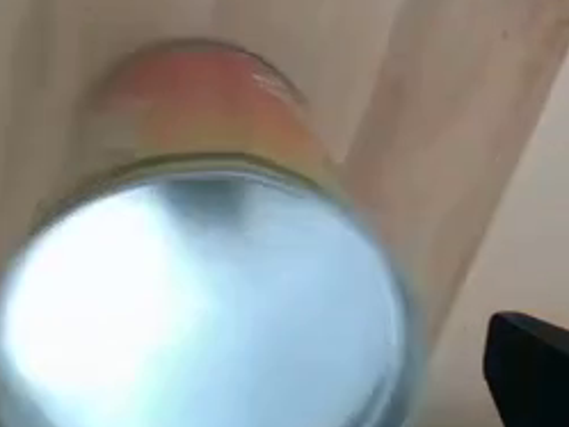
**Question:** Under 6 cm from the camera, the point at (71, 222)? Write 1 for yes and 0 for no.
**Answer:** 0

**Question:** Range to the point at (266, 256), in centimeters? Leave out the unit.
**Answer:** 10.2

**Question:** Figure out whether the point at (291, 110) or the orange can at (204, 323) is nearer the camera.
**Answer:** orange can at (204, 323)

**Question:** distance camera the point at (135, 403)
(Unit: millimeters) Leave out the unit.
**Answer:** 107

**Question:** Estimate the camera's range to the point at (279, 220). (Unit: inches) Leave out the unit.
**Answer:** 4.0

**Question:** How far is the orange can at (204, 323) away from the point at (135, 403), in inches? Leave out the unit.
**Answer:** 0.6

